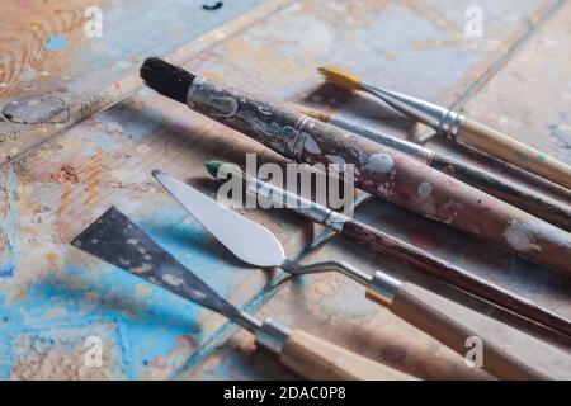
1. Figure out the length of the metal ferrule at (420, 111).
The true length of the metal ferrule at (420, 111), not its pixel size, is 4.5 centimeters.
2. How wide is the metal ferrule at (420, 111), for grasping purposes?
The width of the metal ferrule at (420, 111) is 0.9 centimeters.
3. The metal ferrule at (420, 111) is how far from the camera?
The metal ferrule at (420, 111) lies at roughly 41.3 centimeters from the camera.
